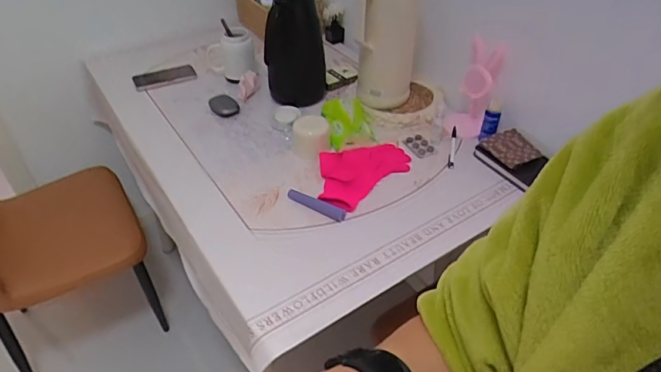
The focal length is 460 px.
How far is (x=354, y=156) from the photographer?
987mm

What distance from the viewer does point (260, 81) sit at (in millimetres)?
1257

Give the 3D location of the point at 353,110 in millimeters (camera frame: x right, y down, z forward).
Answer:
(51, -171, 1055)

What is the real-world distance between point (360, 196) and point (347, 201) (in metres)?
0.03

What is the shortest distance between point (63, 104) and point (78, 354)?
797 millimetres

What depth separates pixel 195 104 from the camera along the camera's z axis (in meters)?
1.19

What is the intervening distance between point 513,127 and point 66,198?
3.673 ft

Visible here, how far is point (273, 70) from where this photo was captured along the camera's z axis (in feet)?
3.79

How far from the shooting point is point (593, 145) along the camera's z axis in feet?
0.73

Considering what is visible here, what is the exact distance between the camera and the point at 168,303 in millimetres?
1694

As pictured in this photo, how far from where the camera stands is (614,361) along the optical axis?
18.9cm

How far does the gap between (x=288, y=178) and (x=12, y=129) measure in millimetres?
989

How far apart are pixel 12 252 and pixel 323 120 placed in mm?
846

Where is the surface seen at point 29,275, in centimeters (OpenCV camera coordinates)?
(-75.2, 22.3, 115.9)

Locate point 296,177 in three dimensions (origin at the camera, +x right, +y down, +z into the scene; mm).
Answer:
(-71, -18, 960)

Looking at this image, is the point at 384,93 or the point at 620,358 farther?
the point at 384,93

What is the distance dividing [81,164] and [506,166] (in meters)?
1.35

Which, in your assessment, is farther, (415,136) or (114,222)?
(114,222)

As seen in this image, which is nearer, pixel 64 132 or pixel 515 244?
pixel 515 244

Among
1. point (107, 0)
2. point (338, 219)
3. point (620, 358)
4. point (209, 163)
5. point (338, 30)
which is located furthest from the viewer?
point (338, 30)

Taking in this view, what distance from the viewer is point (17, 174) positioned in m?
1.49

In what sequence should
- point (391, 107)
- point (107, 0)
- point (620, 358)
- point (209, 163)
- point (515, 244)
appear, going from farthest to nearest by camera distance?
point (107, 0) > point (391, 107) > point (209, 163) > point (515, 244) > point (620, 358)

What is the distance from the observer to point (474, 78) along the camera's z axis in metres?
1.01
